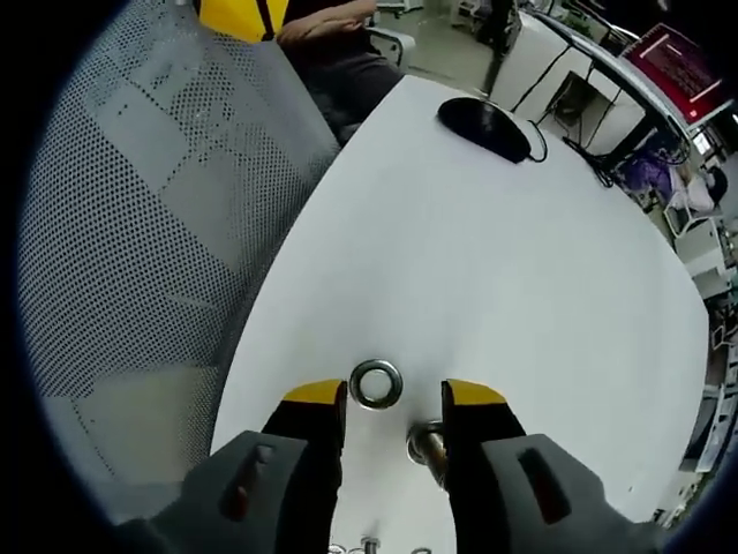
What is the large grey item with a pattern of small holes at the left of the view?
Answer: A perforated or mesh panel
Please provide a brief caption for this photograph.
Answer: Gripper over metal parts on a table
Work out how far the point located at [486, 126] is from the camera's viewpoint. Round it.
Answer: 21 centimetres.
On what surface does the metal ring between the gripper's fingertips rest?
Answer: On the white table
Estimate depth: the washer located at [376, 383]. Round it.
Answer: 16 centimetres.
Estimate how far from the lens the point located at [429, 446] is. Round it.
Answer: 12 centimetres.
